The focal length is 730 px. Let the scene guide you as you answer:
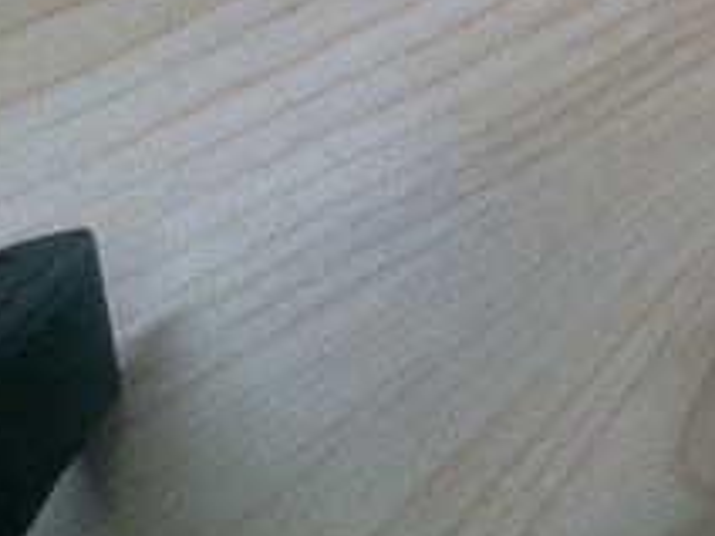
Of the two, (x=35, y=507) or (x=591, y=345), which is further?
(x=591, y=345)

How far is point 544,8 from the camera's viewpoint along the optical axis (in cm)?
11.5

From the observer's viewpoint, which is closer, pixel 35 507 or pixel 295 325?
pixel 35 507

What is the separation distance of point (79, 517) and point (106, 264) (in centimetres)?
3.3

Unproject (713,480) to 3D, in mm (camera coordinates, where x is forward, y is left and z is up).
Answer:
(86, -44, -26)

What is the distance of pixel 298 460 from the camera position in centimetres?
9.0

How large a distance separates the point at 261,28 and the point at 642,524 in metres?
0.090

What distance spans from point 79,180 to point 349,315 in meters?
0.044

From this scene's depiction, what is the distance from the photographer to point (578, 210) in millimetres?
101

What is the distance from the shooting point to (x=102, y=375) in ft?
0.287

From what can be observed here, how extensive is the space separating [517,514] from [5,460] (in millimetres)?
55

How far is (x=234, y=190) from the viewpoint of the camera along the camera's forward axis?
10.6 cm

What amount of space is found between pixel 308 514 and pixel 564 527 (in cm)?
3.1

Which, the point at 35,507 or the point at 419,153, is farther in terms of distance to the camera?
the point at 419,153

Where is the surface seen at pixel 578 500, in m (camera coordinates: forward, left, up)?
(0.086, -0.027, -0.028)

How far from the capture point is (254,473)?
0.296 feet

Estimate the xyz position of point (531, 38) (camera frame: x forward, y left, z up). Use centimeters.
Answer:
(11.3, -2.7, 3.6)

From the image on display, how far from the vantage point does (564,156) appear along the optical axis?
0.342 ft

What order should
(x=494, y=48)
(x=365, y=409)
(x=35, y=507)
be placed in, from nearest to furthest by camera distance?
(x=35, y=507) → (x=365, y=409) → (x=494, y=48)

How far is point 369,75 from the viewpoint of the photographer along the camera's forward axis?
11.2 cm

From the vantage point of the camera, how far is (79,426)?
3.10 inches

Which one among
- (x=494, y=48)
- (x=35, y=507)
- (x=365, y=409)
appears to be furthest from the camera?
(x=494, y=48)

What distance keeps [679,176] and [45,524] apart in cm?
9.5
